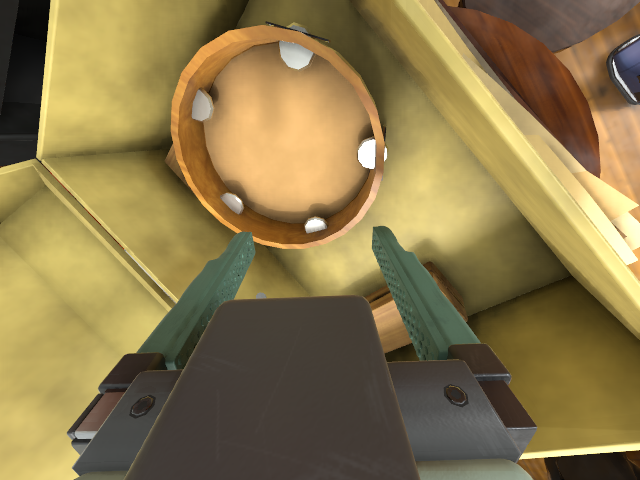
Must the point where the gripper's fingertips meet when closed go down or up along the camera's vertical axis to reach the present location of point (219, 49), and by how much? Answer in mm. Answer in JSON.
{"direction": "up", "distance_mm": 128}

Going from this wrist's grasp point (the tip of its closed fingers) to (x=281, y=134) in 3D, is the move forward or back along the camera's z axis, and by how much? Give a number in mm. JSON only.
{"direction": "forward", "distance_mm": 62}

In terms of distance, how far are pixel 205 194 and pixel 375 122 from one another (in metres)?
0.17

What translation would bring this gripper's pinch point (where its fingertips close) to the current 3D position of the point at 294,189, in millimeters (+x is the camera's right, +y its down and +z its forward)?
(-22, -54, 93)

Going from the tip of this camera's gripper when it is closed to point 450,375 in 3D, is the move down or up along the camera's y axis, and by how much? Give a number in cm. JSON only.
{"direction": "down", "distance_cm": 3.1}

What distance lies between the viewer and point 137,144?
0.885 feet

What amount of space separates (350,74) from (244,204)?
6.89 inches

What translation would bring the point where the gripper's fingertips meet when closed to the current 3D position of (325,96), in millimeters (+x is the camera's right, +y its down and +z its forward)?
(10, -121, 38)

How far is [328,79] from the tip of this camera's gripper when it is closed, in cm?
13.5

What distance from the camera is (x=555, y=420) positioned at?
5.94 inches

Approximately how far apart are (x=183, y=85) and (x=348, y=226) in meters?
0.17

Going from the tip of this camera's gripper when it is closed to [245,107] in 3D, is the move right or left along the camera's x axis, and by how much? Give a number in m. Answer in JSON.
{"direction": "left", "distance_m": 0.062}

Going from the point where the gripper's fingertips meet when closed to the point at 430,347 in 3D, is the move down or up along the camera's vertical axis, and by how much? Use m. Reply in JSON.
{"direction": "down", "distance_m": 0.035}

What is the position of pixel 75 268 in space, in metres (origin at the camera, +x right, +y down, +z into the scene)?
(-0.233, 0.027, 0.234)

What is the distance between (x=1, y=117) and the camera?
0.71 meters

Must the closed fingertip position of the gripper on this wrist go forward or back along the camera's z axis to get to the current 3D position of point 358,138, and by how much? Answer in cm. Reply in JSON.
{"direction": "forward", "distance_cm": 5.4}

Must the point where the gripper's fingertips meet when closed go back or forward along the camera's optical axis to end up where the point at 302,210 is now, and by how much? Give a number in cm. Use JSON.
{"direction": "forward", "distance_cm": 10.7}

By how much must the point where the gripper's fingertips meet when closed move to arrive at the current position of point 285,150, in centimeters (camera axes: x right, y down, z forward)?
(-2.9, -8.7, 7.0)

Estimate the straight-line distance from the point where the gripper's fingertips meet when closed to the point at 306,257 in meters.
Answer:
0.15

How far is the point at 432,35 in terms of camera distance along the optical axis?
0.297 feet
